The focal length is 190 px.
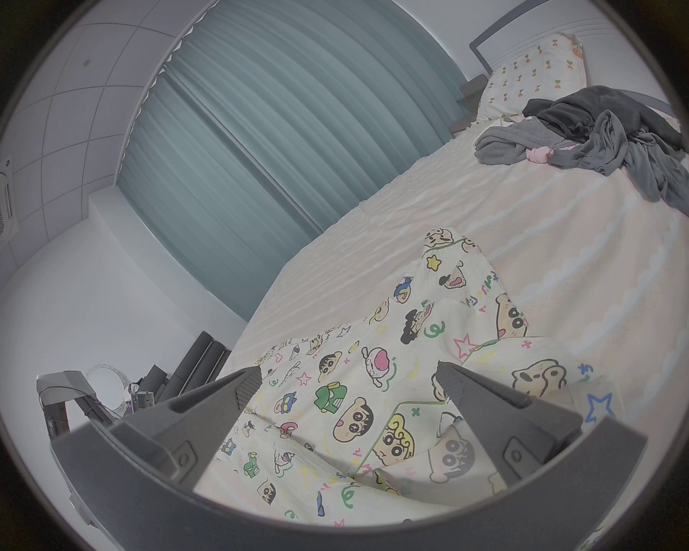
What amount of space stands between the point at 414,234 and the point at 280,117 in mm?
1392

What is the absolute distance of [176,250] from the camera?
1723 mm

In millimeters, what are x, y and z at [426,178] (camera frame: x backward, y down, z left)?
(-612, -365, -310)

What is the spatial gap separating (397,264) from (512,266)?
0.20m

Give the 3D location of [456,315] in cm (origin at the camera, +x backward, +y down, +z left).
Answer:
(-15.8, 3.7, -10.7)

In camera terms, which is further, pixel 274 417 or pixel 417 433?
pixel 274 417

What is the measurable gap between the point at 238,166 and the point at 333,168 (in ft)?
2.62

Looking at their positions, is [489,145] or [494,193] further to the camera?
[489,145]

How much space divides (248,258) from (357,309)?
5.670ft

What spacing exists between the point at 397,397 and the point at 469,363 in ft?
0.24

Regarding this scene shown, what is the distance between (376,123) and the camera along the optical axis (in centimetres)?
105.3

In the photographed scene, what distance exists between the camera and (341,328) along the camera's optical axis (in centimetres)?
31.9

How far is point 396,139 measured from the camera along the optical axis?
1.10 meters

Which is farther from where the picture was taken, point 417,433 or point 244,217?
point 244,217

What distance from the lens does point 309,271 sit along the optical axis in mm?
775

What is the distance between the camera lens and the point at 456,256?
9.07 inches

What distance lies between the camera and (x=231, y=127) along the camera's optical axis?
108.0 centimetres

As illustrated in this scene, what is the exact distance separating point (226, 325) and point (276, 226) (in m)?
1.47

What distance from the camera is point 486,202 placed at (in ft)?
0.91

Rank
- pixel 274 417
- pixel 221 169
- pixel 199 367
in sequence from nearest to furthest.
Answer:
1. pixel 274 417
2. pixel 221 169
3. pixel 199 367

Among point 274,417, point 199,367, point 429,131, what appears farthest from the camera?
point 199,367

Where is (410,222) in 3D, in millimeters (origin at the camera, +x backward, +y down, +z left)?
(-440, -132, -166)

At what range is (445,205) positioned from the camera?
0.38 meters
